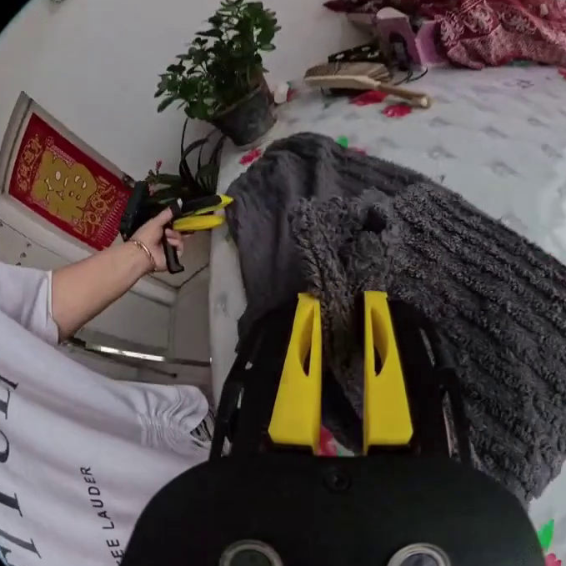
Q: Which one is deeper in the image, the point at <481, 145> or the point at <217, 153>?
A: point at <217, 153>
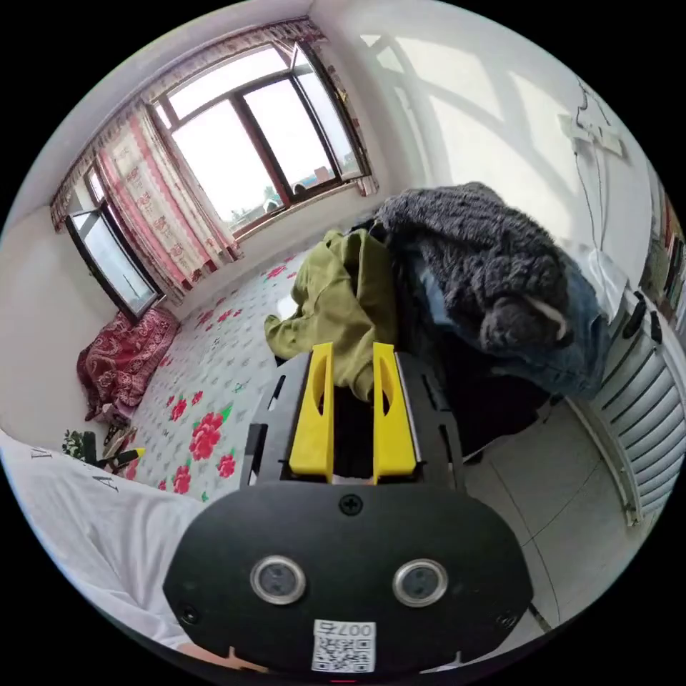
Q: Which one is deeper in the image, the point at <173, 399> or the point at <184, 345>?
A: point at <184, 345>
